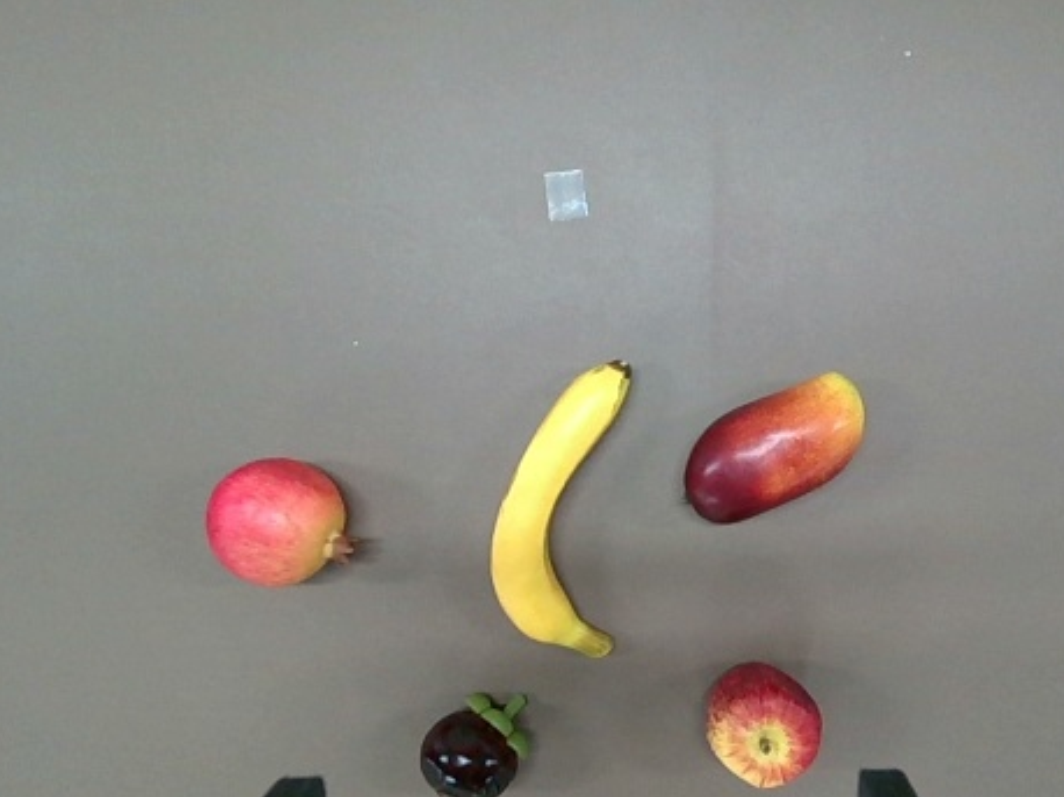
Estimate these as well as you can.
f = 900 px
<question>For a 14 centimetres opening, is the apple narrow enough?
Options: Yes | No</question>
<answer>Yes</answer>
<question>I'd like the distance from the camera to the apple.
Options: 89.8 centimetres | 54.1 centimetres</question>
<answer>54.1 centimetres</answer>
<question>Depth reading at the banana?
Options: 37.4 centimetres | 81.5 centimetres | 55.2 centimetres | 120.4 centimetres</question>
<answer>55.2 centimetres</answer>
